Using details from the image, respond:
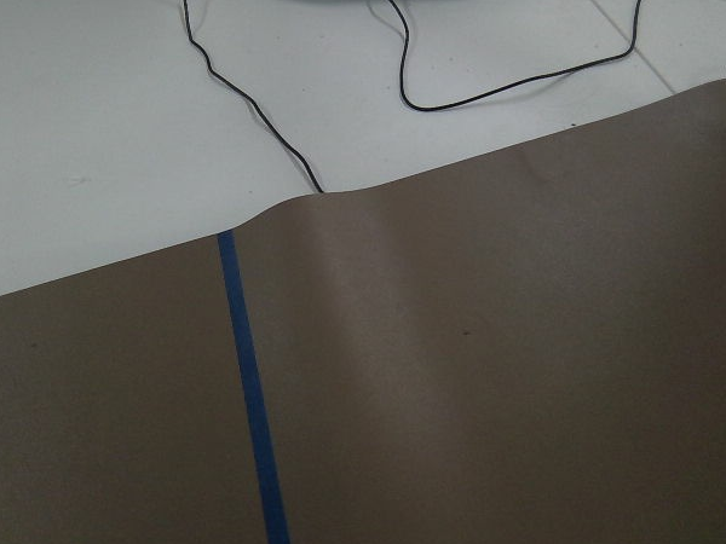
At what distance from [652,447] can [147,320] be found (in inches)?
10.99

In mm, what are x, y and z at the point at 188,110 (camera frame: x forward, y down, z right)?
(584, -168, -182)

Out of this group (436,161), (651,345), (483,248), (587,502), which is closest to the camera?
(587,502)

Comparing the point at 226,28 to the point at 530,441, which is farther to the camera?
the point at 226,28

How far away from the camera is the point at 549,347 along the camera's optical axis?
0.974ft

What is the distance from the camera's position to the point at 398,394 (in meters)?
0.293

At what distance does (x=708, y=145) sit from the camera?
0.352 meters

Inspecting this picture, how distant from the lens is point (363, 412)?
290mm

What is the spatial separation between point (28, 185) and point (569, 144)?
19.66 inches

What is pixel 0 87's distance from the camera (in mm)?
641

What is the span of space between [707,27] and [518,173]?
36.9 centimetres

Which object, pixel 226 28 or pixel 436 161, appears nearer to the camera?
pixel 436 161

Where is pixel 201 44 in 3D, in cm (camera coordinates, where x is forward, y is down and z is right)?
(64.2, -26.1, -18.4)

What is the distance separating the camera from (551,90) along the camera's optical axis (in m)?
0.541

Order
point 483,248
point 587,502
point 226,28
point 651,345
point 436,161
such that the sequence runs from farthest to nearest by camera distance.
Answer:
point 226,28, point 436,161, point 483,248, point 651,345, point 587,502

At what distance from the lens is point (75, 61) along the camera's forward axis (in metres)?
0.652

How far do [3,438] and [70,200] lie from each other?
0.951 ft

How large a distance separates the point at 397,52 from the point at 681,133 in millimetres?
322

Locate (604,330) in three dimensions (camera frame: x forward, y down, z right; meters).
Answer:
(0.298, 0.031, 0.128)

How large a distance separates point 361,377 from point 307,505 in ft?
0.224

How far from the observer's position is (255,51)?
2.042ft

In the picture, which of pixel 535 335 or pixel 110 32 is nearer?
pixel 535 335

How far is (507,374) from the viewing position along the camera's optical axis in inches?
11.50
